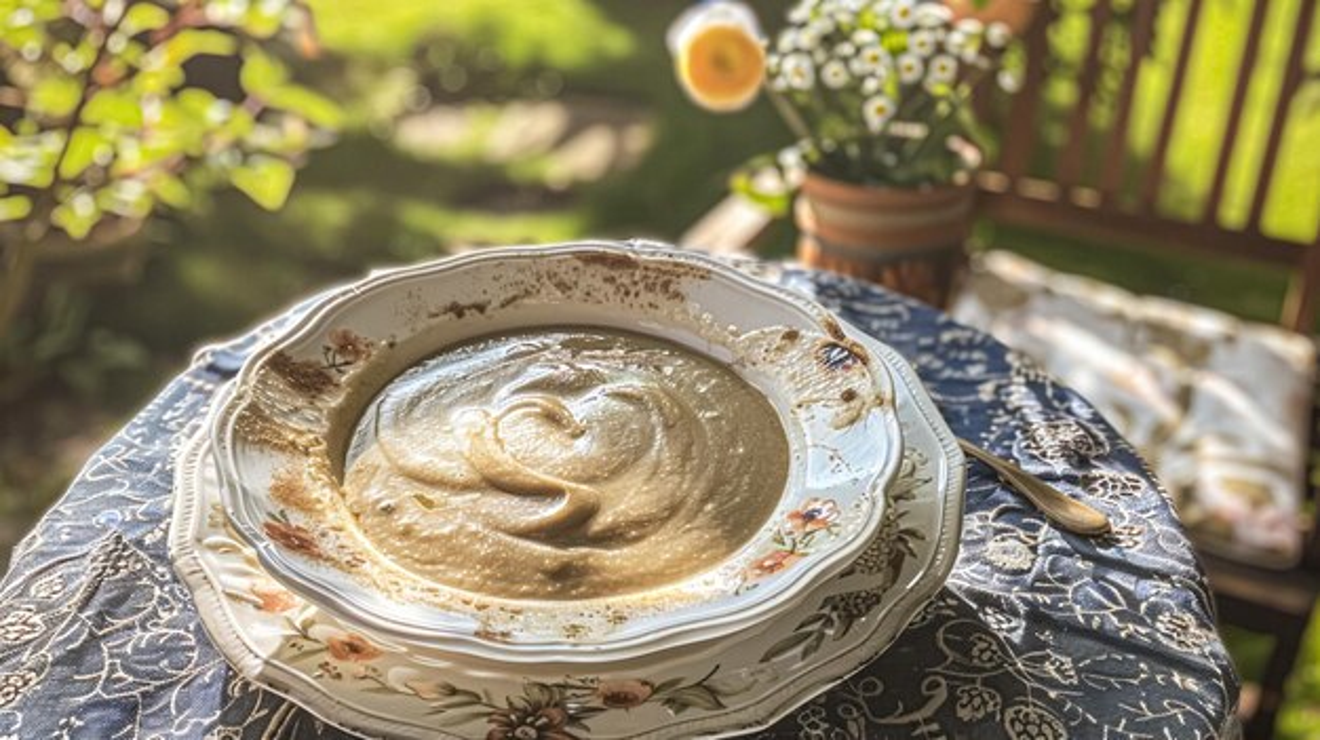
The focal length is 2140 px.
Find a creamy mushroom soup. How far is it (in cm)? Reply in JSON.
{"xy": [564, 462], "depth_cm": 77.4}
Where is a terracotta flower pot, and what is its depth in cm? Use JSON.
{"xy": [886, 235], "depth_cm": 114.0}
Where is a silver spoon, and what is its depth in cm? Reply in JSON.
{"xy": [1044, 496], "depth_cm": 83.8}
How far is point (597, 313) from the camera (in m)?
0.871
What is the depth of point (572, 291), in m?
0.875
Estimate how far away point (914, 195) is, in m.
1.125
